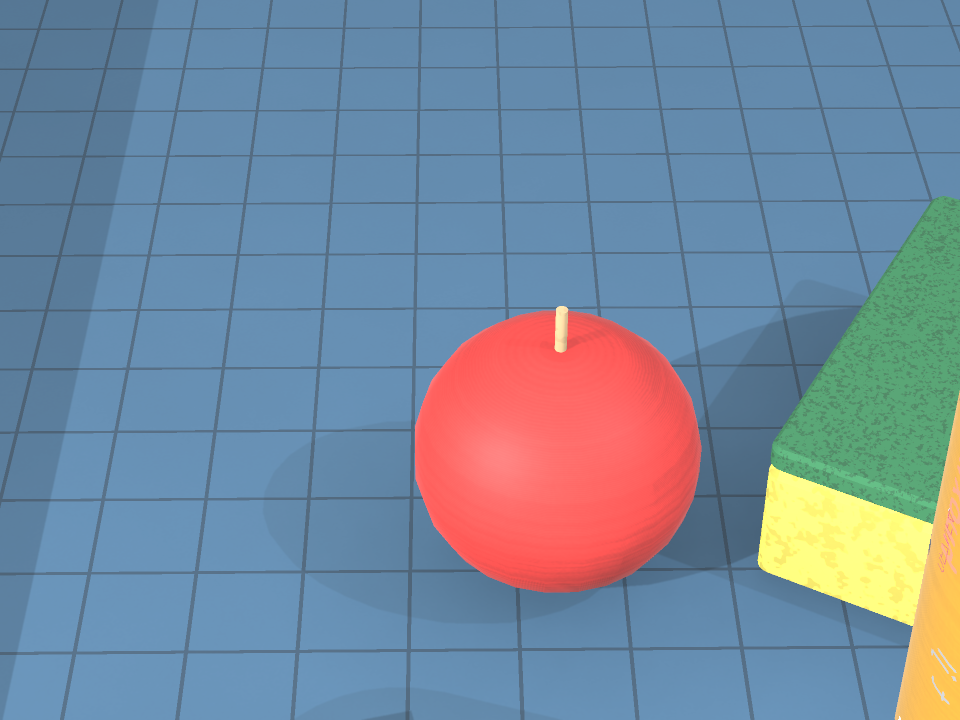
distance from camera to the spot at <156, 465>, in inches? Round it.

19 inches.

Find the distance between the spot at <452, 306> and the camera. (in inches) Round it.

21 inches.

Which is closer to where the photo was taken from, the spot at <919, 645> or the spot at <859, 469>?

The spot at <919, 645>.

